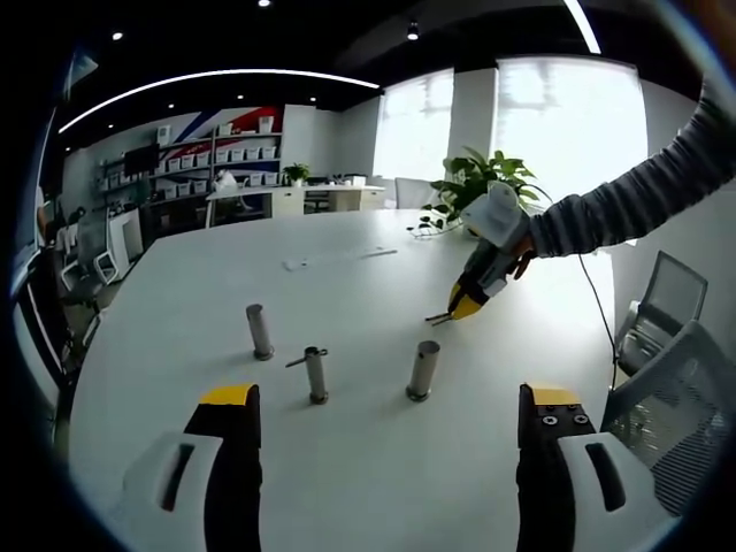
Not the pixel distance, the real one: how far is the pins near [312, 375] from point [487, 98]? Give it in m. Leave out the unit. 3.20
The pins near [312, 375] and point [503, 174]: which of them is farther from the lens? point [503, 174]
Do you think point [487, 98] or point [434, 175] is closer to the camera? point [487, 98]
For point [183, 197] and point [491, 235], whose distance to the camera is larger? point [183, 197]
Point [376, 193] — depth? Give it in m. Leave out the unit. 3.37
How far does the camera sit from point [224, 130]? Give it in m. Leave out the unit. 3.45
